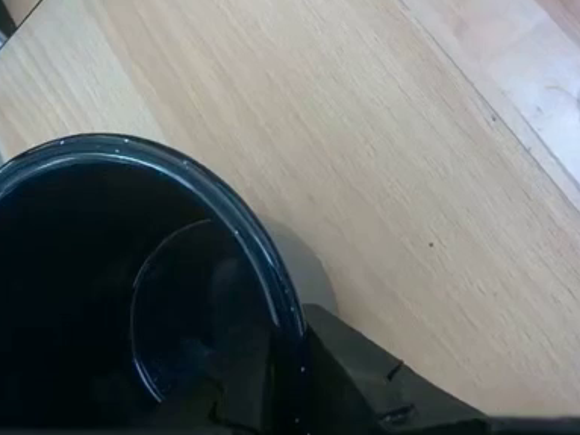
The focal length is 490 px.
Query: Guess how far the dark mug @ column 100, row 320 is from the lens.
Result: Approx. 15.0 centimeters.
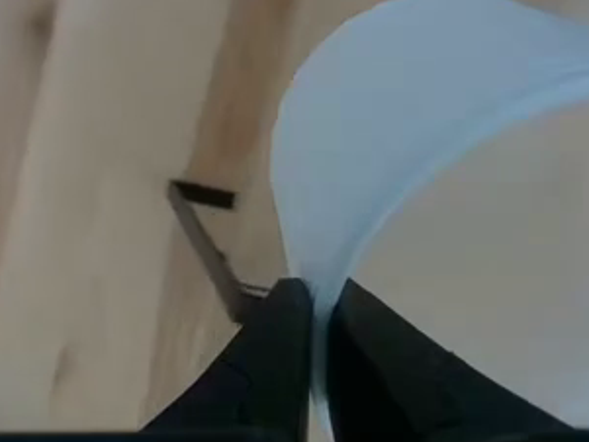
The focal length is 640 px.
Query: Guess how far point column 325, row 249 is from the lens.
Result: Approx. 10.2 centimeters.
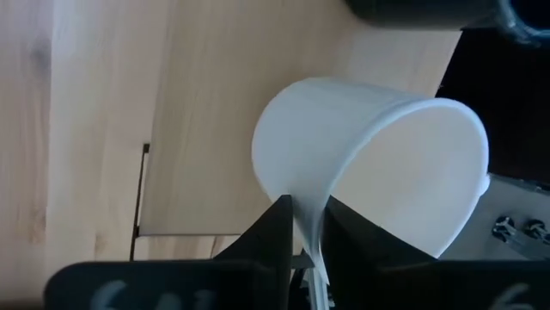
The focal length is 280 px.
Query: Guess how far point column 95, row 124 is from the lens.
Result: Approx. 26.7 centimeters.
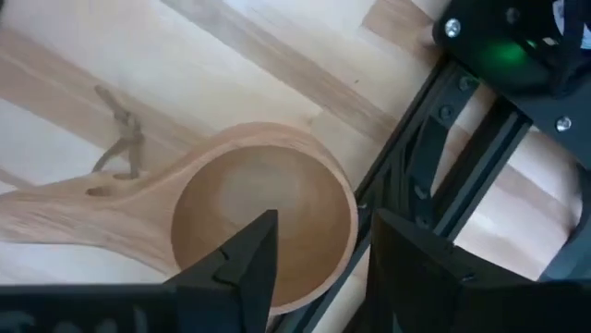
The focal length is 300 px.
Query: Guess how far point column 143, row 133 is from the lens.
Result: Approx. 17.9 centimeters.
